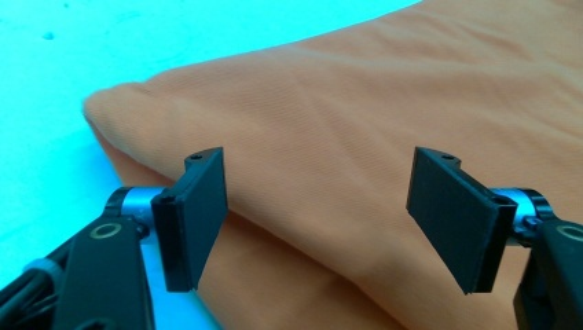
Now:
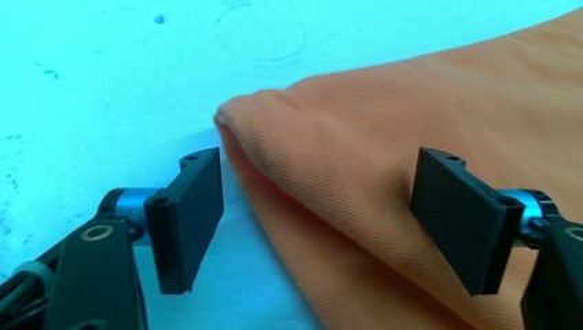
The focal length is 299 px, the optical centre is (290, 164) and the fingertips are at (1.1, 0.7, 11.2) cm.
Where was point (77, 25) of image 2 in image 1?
out of view
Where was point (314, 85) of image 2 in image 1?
[169, 76]
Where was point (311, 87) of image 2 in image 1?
[166, 77]
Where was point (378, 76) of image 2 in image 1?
[232, 63]
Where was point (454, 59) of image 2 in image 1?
[314, 44]
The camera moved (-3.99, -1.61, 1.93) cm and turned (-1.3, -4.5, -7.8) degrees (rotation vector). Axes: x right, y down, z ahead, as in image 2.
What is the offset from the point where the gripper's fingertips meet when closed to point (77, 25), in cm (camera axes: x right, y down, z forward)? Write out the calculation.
Match in image 1: out of view, so can't triangulate
Depth ≈ 14.7 cm
Right of the camera = (x - centre x) · depth / focal length = (77 - 290) · 14.7 / 299 = -10.5 cm
Down from the camera = (y - centre y) · depth / focal length = (25 - 164) · 14.7 / 299 = -6.8 cm
From the fingertips = (right, down, depth) - fingertips = (-10.5, -6.8, 14.7) - (1.1, 0.7, 11.2) = (-11.6, -7.5, 3.5) cm
Between the fingers? no
